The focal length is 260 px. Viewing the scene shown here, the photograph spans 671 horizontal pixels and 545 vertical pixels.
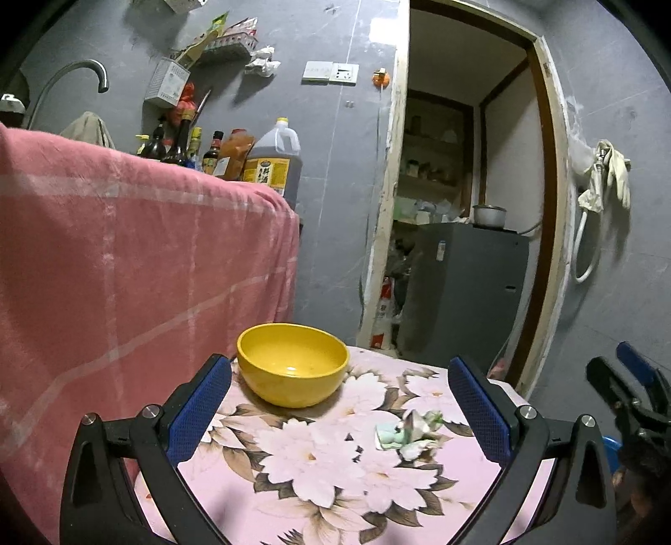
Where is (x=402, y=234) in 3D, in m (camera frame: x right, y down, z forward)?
(0.461, -0.341, 1.750)

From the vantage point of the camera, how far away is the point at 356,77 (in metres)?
0.609

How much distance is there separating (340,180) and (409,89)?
1.777 meters

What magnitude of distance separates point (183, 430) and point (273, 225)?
0.366 metres

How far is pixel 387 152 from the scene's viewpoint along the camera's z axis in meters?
0.661

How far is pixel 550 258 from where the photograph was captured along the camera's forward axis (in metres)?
0.727

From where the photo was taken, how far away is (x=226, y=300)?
0.295 metres

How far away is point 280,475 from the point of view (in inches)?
6.61

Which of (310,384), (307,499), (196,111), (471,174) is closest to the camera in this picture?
(307,499)

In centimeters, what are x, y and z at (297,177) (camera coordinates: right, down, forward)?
(-9.4, -25.0, 57.1)

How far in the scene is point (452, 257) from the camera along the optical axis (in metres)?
1.041

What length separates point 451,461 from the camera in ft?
0.658

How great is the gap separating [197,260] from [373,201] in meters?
0.564

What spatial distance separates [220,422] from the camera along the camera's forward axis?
0.206 meters

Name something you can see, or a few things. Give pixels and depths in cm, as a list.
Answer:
- pink cloth (125,273): 12.3 cm
- pink floral tablecloth (318,469): 18.5 cm
- open doorway (466,209): 177.8 cm
- yellow bowl (293,364): 34.7 cm

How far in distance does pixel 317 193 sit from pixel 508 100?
1.632 metres

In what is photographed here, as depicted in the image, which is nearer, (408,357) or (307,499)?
(307,499)

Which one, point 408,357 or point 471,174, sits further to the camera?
point 471,174
